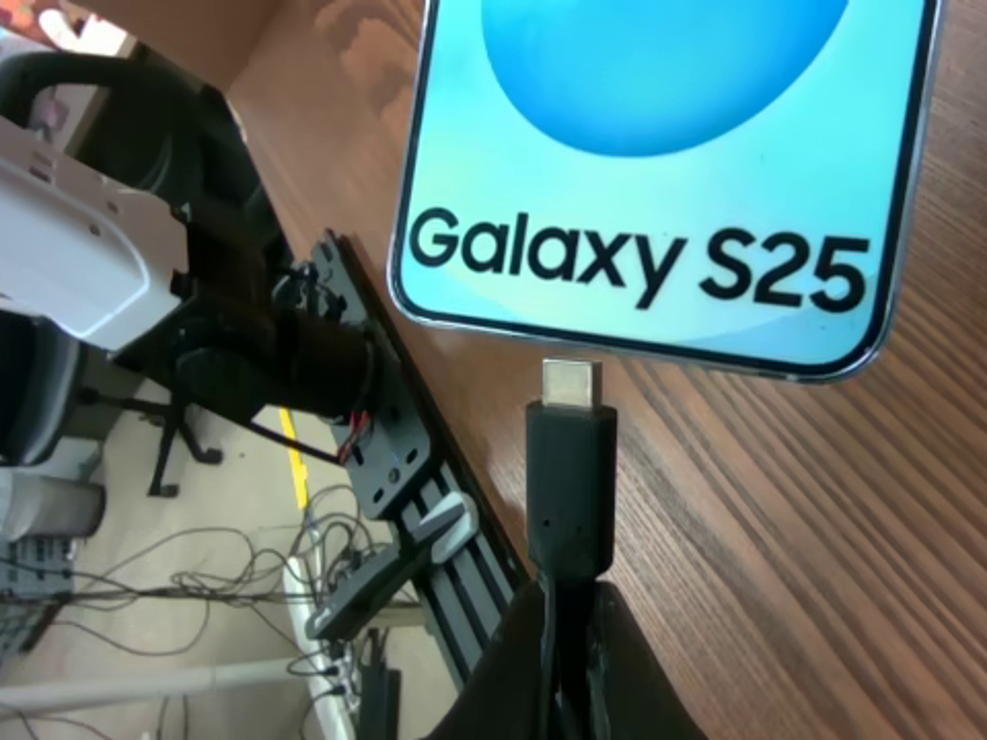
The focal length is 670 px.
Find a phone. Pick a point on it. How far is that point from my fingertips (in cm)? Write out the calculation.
Where the fingertips would meet: pixel (570, 613), depth: about 9.5 cm
Phone: pixel (663, 157), depth: about 8.4 cm
Forward = object depth - fingertip depth = 8.4 - 9.5 = -1.1 cm
Right of the fingertips: about 1.2 cm
Down from the fingertips: about -6.2 cm
Distance = sqrt(forward^2 + right^2 + down^2) = sqrt((-1.1)^2 + 1.2^2 + (-6.2)^2) = 6.4 cm
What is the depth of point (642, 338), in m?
0.084
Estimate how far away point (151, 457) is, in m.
2.305
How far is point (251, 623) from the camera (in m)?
1.688
